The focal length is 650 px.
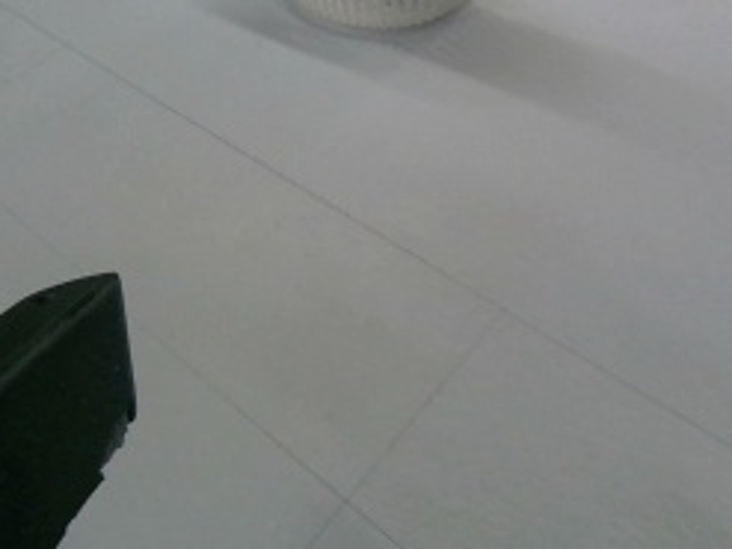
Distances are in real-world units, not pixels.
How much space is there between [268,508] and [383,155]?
16.4 cm

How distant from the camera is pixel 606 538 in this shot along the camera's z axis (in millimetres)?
200

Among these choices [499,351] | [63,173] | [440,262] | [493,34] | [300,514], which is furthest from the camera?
[493,34]

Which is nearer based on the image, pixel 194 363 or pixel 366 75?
pixel 194 363

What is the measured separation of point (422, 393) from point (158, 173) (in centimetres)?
17.0

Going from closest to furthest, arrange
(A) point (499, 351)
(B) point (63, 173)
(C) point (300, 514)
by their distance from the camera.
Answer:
(C) point (300, 514)
(A) point (499, 351)
(B) point (63, 173)

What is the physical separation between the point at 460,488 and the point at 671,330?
9.8 cm

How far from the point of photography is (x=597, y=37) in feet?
1.09

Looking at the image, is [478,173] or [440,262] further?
[478,173]

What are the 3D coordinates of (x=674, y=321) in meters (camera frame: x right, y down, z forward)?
(0.116, 0.018, 0.238)

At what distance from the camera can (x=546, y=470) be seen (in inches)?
8.40

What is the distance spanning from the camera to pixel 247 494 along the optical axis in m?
0.22

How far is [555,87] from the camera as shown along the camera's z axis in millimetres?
315

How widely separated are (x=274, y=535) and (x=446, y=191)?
157 millimetres

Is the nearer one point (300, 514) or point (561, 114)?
point (300, 514)

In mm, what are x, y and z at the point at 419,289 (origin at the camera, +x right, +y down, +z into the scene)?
(22, 6, 259)

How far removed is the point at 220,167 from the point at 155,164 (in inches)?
1.32

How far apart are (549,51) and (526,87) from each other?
0.100ft

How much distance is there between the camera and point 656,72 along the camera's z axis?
12.34 inches

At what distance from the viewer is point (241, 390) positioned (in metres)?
0.24

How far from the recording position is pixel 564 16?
0.34m

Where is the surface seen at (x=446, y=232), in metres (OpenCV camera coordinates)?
(0.034, -0.018, 0.273)

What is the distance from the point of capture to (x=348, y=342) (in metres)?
0.25
